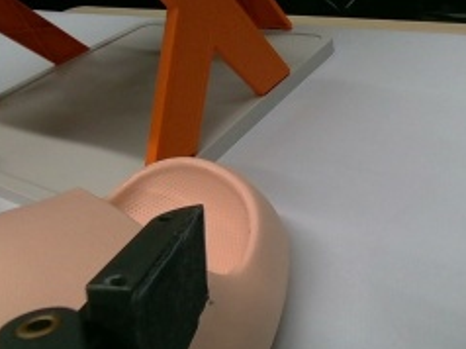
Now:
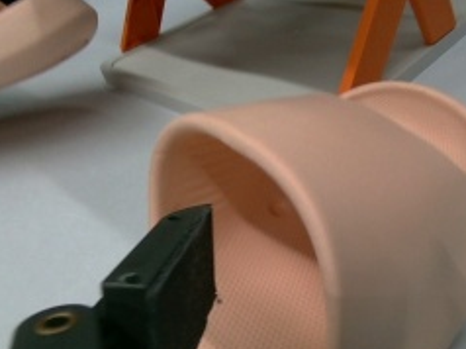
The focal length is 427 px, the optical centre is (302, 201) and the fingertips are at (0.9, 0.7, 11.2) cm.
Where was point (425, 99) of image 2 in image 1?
[212, 176]
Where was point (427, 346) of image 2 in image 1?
out of view
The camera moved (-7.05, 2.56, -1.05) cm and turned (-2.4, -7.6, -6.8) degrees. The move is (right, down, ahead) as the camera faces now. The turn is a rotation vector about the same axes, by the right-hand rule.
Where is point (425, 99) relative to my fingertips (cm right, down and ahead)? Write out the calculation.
Same point in image 1: (212, 176)
Lens distortion: small
Corrected for the turn = (212, 176) rotated by (2.4, 7.6, 6.8) degrees = (274, 152)
Shift in x = 274 − 425 = -151 px
Pixels from centre = 274 − 302 = -28 px
Depth = (focal length × move right − pixels from centre × move ahead) / shift = (427 × (-7.05) − (-28) × (-1.05)) / (-151) = (-3010.35 − 29.4) / (-151) = -3039.75 / (-151) = 20.1 cm
Right of the camera = (x − centre x) × depth / focal length = (425 − 302) × 20.1 / 427 = 5.8 cm
Down from the camera = (y − centre y) × depth / focal length = (99 − 201) × 20.1 / 427 = -4.8 cm
Offset = (right, down, depth) − fingertips = (5.8, -4.8, 20.1) − (0.9, 0.7, 11.2) = (4.9, -5.5, 8.9) cm
Would closing now pinch that exact spot? no
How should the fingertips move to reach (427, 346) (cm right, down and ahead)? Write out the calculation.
Same point in image 1: out of view, so can't triangulate
Estimated depth ≈ 12.3 cm
Right of the camera = (x − centre x) × depth / focal length = (427 − 302) × 12.3 / 427 = 3.6 cm
Down from the camera = (y − centre y) × depth / focal length = (346 − 201) × 12.3 / 427 = 4.2 cm
Offset = (right, down, depth) − fingertips = (3.6, 4.2, 12.3) − (0.9, 0.7, 11.2) = (2.7, 3.5, 1.1) cm
Would closing now pinch that exact spot? no
